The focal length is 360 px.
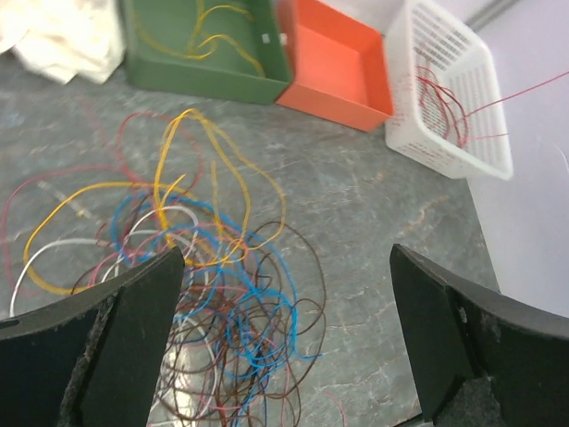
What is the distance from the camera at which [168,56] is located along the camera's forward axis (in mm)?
472

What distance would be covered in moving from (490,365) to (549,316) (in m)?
0.02

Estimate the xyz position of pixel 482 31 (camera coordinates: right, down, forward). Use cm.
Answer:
(43.8, -40.1, 78.5)

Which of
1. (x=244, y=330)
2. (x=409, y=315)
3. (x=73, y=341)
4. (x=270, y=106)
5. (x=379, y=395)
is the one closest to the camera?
(x=73, y=341)

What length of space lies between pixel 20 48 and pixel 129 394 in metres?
0.40

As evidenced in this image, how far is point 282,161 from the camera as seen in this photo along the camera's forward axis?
1.707 ft

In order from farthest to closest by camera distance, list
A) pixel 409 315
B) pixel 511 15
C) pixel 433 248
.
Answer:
pixel 511 15 → pixel 433 248 → pixel 409 315

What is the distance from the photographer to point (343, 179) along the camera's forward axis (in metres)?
0.57

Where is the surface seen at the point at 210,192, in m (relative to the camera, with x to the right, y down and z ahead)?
(-0.091, -0.026, 0.447)

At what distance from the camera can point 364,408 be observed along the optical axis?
46.7cm

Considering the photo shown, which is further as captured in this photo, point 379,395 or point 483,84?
point 483,84

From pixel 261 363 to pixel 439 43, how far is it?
0.74 m

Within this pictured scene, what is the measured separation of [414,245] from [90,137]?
50.5 cm

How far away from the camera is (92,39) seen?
0.38 m

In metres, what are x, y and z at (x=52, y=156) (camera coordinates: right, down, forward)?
(-0.236, -0.058, 0.368)

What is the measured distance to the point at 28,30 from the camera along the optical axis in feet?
1.19

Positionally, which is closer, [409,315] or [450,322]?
[450,322]

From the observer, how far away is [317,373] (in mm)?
448

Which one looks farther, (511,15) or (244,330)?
(511,15)

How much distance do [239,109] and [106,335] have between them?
0.45 m

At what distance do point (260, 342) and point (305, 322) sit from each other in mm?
70

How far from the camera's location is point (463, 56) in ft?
2.58

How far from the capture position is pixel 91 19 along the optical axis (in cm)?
38.6
